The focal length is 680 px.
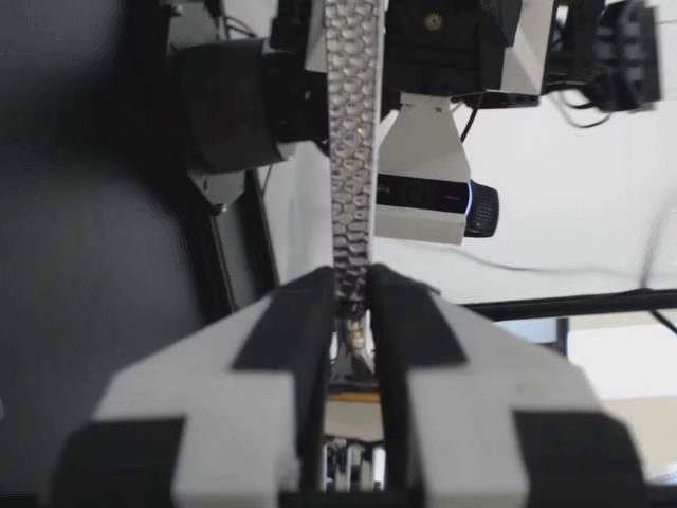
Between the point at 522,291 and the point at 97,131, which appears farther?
the point at 522,291

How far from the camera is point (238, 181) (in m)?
0.713

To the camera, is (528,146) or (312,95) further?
(528,146)

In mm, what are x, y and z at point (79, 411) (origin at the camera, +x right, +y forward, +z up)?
(-182, 439, -105)

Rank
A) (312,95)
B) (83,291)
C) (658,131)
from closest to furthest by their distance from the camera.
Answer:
(83,291) → (312,95) → (658,131)

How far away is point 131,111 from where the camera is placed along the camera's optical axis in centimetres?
55.4

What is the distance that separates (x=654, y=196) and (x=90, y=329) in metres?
0.784

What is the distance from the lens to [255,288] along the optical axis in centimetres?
81.6

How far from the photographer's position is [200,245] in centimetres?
66.4

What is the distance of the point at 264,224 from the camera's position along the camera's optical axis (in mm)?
824

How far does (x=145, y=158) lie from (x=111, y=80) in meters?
0.071

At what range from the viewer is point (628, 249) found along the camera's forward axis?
963 millimetres

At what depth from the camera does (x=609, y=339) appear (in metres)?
2.166

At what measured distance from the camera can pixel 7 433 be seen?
0.370m

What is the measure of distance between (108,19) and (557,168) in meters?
0.643

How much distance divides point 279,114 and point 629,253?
0.607 m

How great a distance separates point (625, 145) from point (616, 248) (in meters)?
0.145

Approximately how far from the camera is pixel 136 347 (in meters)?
0.519

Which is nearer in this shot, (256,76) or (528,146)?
(256,76)

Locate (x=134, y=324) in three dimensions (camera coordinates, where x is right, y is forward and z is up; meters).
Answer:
(-0.173, 0.521, -0.057)

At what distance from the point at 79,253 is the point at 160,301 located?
4.61 inches

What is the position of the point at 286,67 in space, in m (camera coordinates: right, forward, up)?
(-0.062, 0.572, 0.155)

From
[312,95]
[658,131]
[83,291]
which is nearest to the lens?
[83,291]
